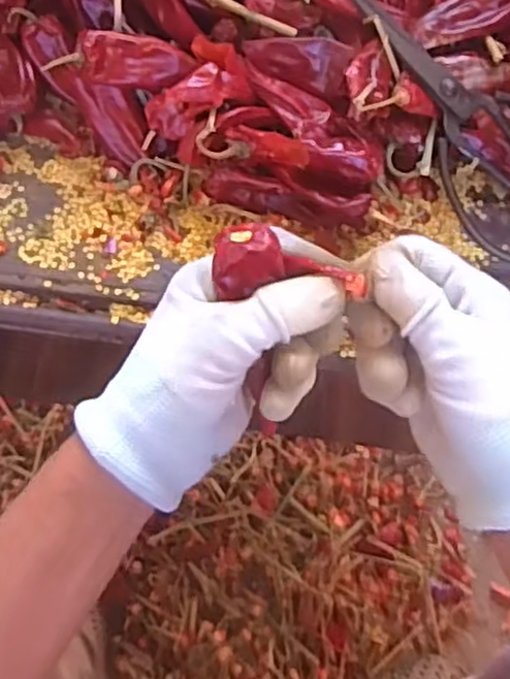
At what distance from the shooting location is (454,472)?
33.5 centimetres

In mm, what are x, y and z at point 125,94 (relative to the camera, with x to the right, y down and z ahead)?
(-76, -145, 398)

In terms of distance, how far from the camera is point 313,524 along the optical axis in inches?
30.70

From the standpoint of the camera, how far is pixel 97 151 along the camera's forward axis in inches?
16.88

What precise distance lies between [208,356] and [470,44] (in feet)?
0.884

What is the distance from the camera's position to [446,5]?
1.331ft

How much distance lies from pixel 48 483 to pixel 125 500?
34 mm

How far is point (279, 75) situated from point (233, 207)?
84 mm

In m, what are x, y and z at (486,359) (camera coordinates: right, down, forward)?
(0.099, 0.005, 0.315)

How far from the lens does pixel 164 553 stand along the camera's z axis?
2.500ft

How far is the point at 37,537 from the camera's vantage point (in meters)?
0.315

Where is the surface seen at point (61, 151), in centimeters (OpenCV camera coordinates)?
(-12.1, -11.9, 42.9)

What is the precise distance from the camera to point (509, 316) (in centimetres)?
32.8

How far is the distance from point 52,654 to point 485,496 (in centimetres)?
18.8

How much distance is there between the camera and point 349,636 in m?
0.775

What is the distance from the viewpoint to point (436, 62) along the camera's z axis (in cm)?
40.2
